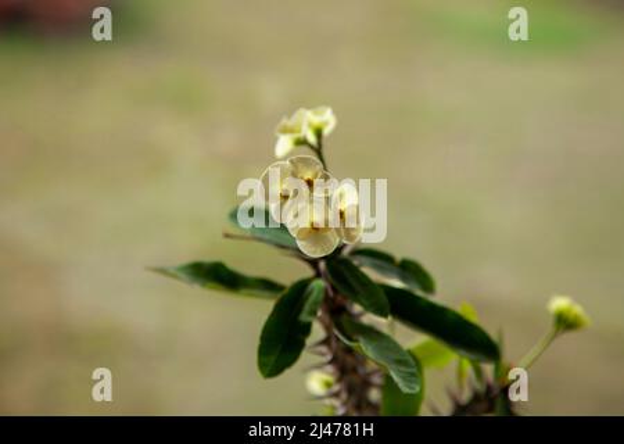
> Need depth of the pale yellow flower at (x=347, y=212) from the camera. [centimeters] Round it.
The pale yellow flower at (x=347, y=212) sits about 44 cm away.
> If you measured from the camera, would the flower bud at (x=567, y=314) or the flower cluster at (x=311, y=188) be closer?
The flower cluster, by the look of it.
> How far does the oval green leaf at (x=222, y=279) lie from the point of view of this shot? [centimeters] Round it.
48 cm, roughly.
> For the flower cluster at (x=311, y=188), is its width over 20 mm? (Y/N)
Y
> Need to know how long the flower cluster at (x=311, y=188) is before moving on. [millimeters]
It's about 51 mm long.
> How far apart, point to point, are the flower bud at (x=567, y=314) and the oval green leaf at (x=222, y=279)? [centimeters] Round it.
About 15 cm.
